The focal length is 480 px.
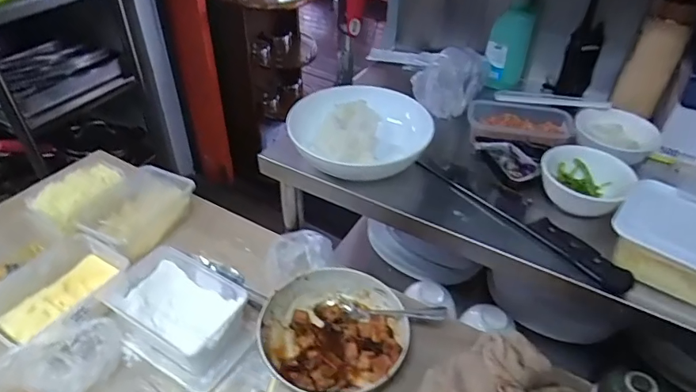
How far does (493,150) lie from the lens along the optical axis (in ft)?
2.258

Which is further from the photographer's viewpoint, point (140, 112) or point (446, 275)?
point (140, 112)

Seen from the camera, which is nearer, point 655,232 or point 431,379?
point 655,232

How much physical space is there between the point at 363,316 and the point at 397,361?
95mm

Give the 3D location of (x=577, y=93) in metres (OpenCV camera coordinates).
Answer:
(0.434, -0.193, 0.902)

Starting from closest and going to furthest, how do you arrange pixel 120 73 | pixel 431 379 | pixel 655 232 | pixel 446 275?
pixel 655 232 → pixel 431 379 → pixel 446 275 → pixel 120 73

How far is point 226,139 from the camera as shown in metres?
2.042

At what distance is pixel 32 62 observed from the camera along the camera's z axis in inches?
61.14

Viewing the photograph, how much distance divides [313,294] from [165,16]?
142.7cm

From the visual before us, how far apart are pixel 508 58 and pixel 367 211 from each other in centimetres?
42.8

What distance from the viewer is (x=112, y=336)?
24.27 inches

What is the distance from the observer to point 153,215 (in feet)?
2.743

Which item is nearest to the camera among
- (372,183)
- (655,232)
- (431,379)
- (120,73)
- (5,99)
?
(655,232)

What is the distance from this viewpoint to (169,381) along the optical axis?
0.626m

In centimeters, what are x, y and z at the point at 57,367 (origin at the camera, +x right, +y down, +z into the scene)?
(-36.2, 21.4, 59.3)

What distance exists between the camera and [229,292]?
666 millimetres

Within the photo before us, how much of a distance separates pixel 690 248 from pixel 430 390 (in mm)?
340

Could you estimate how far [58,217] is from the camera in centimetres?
77.8

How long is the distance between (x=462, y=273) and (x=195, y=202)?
0.542 metres

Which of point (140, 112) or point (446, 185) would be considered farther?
point (140, 112)

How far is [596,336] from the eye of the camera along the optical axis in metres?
0.887

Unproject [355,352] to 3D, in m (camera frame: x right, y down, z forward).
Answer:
(0.010, 0.215, 0.655)

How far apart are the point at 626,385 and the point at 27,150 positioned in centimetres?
167.7
